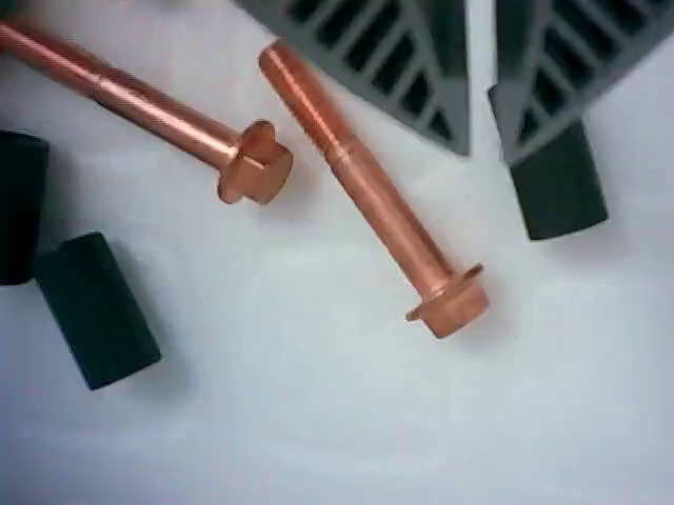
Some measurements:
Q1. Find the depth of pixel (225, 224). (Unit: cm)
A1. Close to 22.6 cm.

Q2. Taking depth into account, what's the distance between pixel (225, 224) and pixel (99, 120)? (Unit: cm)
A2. 7.4 cm or so.

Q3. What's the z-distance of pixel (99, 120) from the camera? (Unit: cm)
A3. Its depth is about 22.0 cm.

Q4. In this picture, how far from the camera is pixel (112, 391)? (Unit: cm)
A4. Its depth is about 21.2 cm.

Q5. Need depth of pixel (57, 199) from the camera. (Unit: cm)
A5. It's roughly 21.5 cm from the lens.

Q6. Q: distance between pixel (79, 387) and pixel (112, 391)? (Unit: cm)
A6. It comes to 1.4 cm.

